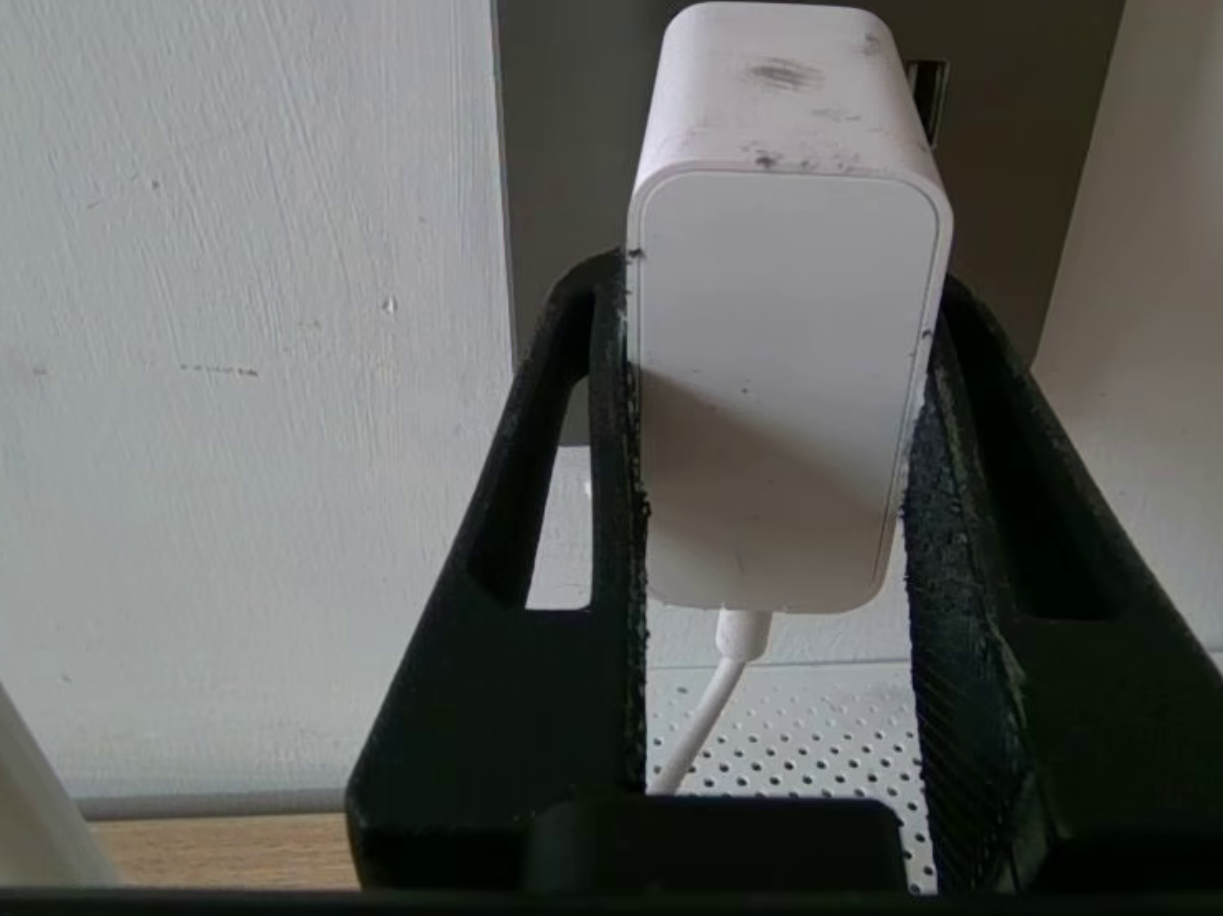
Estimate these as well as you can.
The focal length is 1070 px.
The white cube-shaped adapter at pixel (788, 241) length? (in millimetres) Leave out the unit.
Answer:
73
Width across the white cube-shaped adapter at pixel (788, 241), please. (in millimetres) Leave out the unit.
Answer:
30
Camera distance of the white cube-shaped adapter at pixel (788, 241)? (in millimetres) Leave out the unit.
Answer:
101
